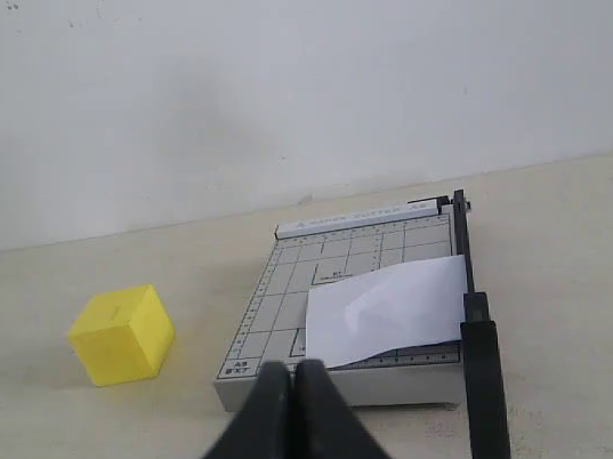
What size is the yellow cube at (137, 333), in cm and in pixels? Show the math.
Real size ≈ 9.1 cm
Endpoints: (72, 346), (173, 326)
Size in the image = √((173 - 72)² + (346 - 326)²) = 103 px
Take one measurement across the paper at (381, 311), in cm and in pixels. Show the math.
Real size ≈ 11.9 cm
Endpoints: (306, 328), (462, 294)
Size in the image = √((462 - 306)² + (328 - 294)²) = 160 px
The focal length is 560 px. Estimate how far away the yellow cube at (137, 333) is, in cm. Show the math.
Depth = focal length · real size / size in the image = 560 · 9.1 / 103 = 49.5 cm
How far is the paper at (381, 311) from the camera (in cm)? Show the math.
Depth = focal length · real size / size in the image = 560 · 11.9 / 160 = 41.6 cm
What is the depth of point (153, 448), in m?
0.426
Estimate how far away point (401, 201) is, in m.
0.663
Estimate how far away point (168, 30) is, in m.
0.643
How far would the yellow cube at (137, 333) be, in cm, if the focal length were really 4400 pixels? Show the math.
Depth = focal length · real size / size in the image = 4400 · 9.1 / 103 = 388.7 cm
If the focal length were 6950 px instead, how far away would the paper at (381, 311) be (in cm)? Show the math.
Depth = focal length · real size / size in the image = 6950 · 11.9 / 160 = 516.9 cm
